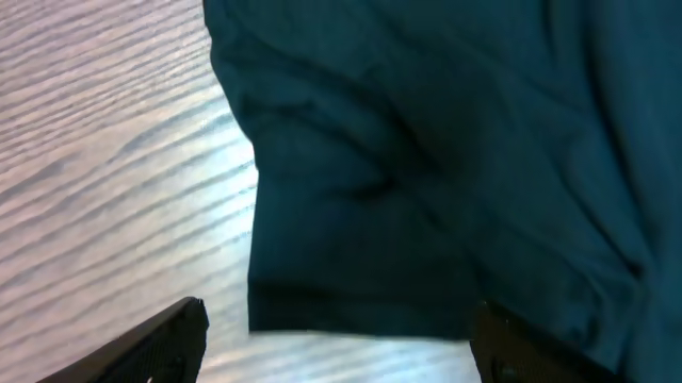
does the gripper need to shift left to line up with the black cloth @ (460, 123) no
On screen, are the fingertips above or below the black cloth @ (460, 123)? below
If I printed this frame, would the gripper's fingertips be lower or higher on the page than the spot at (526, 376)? higher
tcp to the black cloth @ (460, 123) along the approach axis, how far around 81 millimeters
